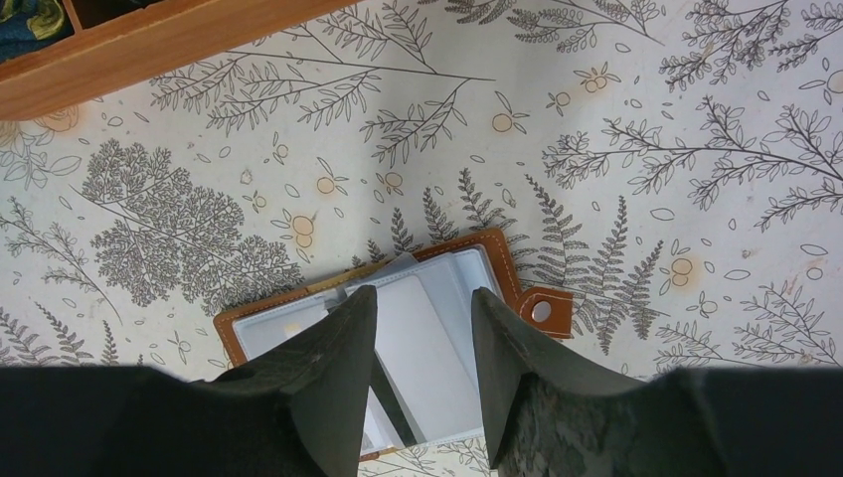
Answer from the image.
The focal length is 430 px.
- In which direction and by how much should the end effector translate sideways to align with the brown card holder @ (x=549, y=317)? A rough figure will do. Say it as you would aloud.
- right by five centimetres
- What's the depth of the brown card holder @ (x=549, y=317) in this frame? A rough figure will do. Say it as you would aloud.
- nineteen centimetres
